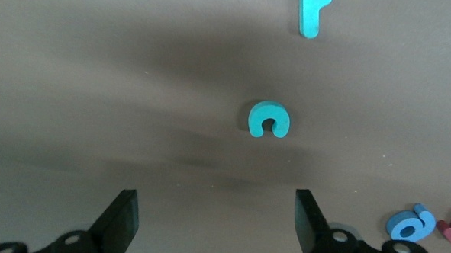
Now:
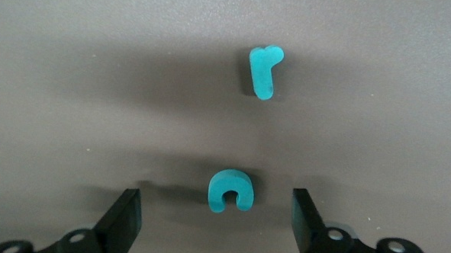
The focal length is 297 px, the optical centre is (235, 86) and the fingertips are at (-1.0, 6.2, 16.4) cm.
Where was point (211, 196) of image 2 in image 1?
[252, 122]
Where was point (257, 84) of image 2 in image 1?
[305, 24]
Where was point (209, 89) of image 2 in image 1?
[261, 25]
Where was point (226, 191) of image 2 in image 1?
[266, 118]
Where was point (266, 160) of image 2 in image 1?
[303, 95]
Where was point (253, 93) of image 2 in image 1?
[301, 31]
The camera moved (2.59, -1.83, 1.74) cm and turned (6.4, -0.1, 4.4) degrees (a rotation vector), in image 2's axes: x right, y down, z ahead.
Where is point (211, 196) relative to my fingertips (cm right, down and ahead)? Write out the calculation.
Same point in image 1: (252, 122)
Lens distortion: small
With the camera's turn undone = (252, 122) rotated by (-6.4, 0.1, -4.4) degrees = (257, 155)
Shift in x = 257 − 211 = 46 px
Pixels from centre = 257 − 235 = 22 px
Depth = (focal length × move right − pixels from centre × move ahead) / shift = (297 × 2.59 − 22 × 1.74) / 46 = (769.23 − 38.28) / 46 = 730.95 / 46 = 15.9 cm
Right of the camera = (x − centre x) × depth / focal length = (211 − 235) × 15.9 / 297 = -1.3 cm
Down from the camera = (y − centre y) × depth / focal length = (196 − 86) × 15.9 / 297 = 5.9 cm
Offset = (right, down, depth) − fingertips = (-1.3, 5.9, 15.9) − (-1.0, 6.2, 16.4) = (-0.3, -0.3, -0.5) cm
Between the fingers? yes
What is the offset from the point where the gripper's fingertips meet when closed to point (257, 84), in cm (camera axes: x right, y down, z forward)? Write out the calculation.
Same point in image 1: (305, 24)
Lens distortion: small
With the camera's turn undone = (305, 24) rotated by (-6.4, 0.1, -4.4) degrees = (301, 53)
Shift in x = 301 − 257 = 44 px
Pixels from centre = 301 − 235 = 66 px
Depth = (focal length × move right − pixels from centre × move ahead) / shift = (297 × 2.59 − 66 × 1.74) / 44 = (769.23 − 114.84) / 44 = 654.39 / 44 = 14.9 cm
Right of the camera = (x − centre x) × depth / focal length = (257 − 235) × 14.9 / 297 = 1.1 cm
Down from the camera = (y − centre y) × depth / focal length = (84 − 86) × 14.9 / 297 = -0.1 cm
Offset = (right, down, depth) − fingertips = (1.1, -0.1, 14.9) − (-1.0, 6.2, 16.4) = (2.1, -6.3, -1.5) cm
Between the fingers? no
